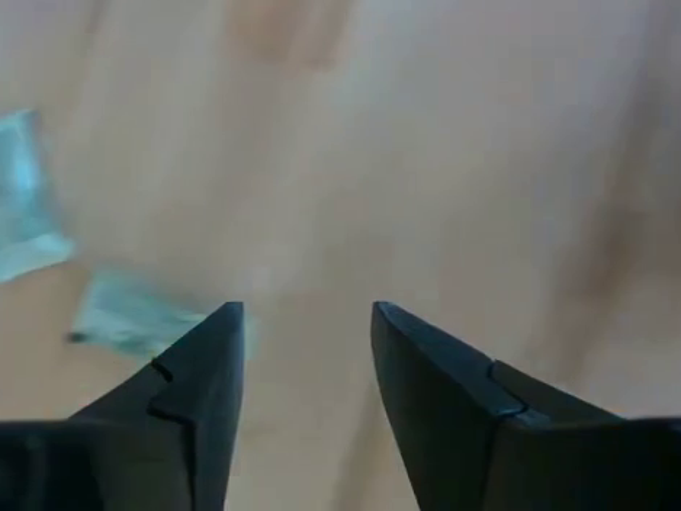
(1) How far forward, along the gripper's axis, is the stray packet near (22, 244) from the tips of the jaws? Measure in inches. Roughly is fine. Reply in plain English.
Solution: Projected onto the approach axis, the distance from the fingertips to the stray packet near (22, 244) comes to 2 in.
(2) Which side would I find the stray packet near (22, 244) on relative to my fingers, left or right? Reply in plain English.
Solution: Relative to my fingers, the stray packet near (22, 244) is on my left.
